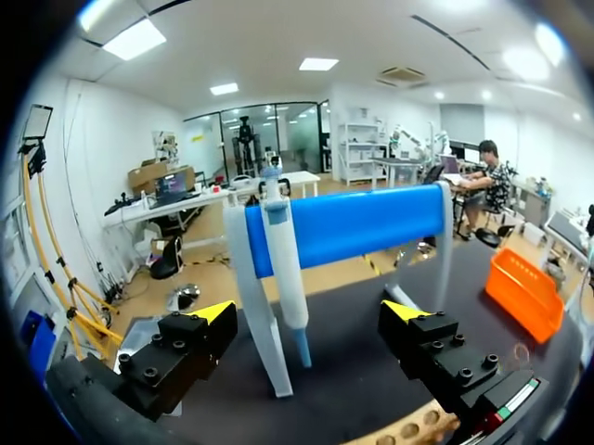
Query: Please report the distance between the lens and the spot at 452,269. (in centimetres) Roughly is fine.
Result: 45 centimetres
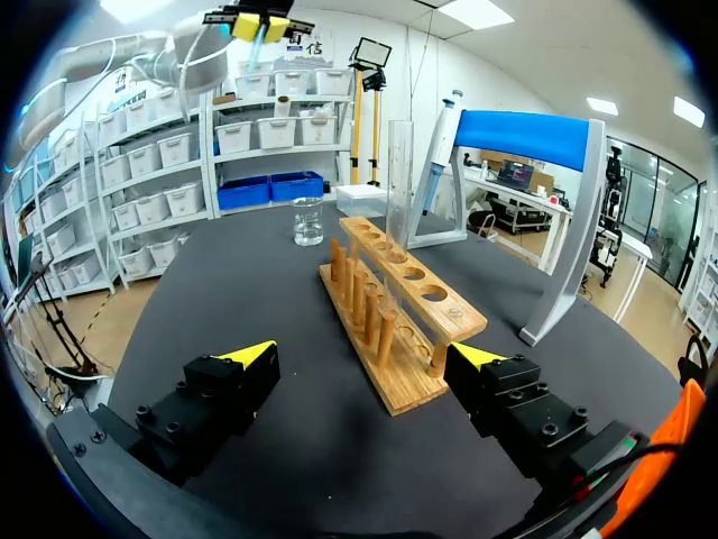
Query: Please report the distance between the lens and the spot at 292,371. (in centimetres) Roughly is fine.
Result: 20 centimetres
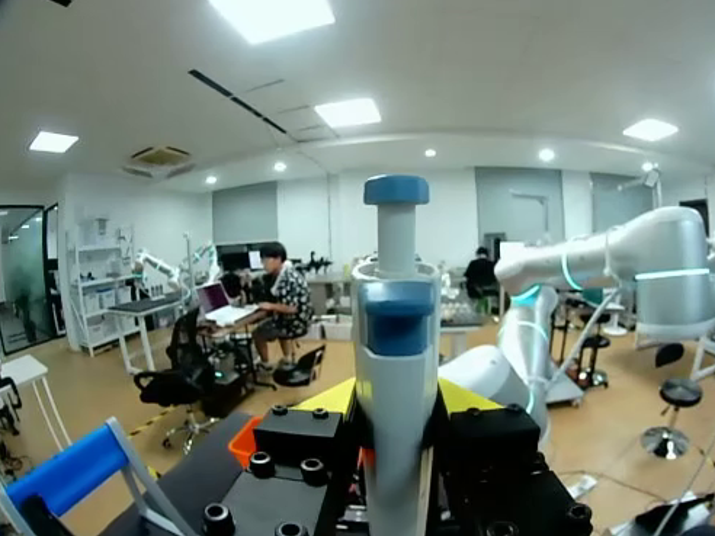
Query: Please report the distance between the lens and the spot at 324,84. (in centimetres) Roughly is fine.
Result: 235 centimetres
